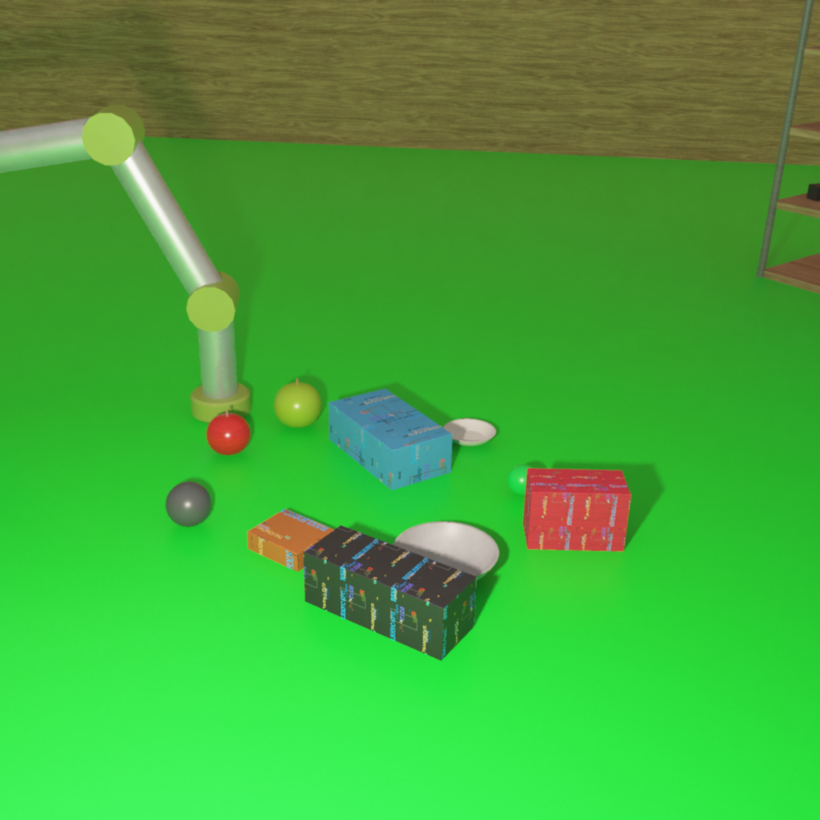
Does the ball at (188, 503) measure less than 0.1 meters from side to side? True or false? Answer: True.
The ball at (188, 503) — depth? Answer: Close to 1.21 meters.
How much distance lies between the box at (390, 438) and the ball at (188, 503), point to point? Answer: approx 0.29 meters
